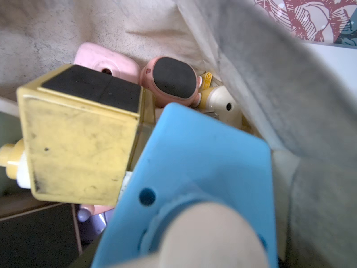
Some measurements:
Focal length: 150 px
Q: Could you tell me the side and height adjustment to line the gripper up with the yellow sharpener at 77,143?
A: 0.051 m left / 0.050 m up.
